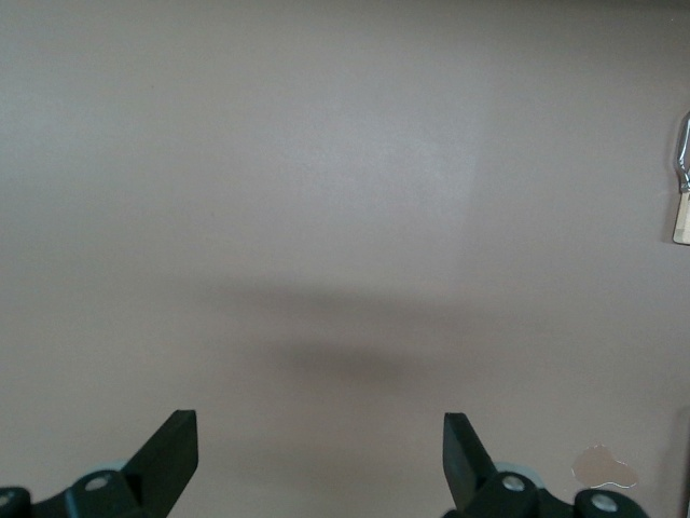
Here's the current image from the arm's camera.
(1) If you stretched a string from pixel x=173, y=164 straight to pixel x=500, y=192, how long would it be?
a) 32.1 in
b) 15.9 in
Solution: b) 15.9 in
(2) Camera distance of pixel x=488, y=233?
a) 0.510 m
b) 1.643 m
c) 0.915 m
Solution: a) 0.510 m
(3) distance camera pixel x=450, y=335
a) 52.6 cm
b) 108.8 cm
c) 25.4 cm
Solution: a) 52.6 cm
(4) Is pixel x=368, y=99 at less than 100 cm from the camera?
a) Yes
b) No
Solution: a) Yes
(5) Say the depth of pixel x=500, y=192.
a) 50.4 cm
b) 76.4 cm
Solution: a) 50.4 cm
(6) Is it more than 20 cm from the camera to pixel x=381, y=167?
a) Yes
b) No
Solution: a) Yes
